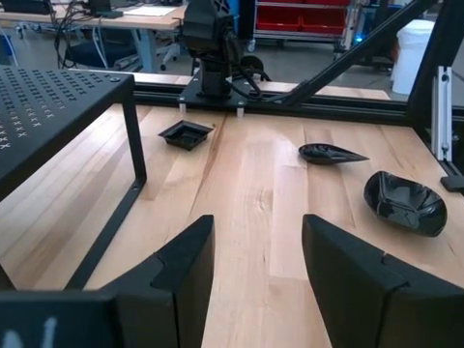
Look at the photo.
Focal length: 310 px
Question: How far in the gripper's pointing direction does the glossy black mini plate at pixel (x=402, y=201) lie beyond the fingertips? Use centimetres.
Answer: 22.2 centimetres

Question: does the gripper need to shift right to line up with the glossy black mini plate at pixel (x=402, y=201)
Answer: Yes

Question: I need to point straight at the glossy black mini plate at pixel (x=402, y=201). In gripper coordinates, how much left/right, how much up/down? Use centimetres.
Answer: Right by 17.9 centimetres, then down by 9.0 centimetres

